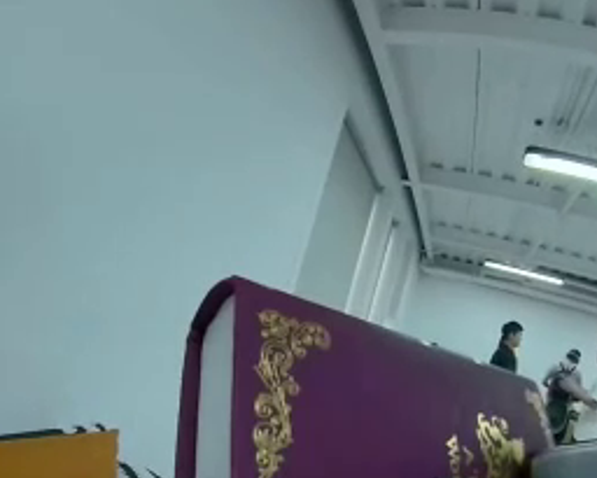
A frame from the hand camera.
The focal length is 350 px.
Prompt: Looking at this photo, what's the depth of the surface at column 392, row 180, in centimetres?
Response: 342.5

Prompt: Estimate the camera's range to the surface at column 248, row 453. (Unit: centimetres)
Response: 6.8

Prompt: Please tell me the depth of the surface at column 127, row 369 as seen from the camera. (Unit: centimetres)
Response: 97.7

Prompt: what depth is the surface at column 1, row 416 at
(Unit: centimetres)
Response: 62.5

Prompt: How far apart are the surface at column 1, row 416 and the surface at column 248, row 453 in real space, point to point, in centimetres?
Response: 95.8

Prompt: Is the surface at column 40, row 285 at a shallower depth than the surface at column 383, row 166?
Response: Yes.

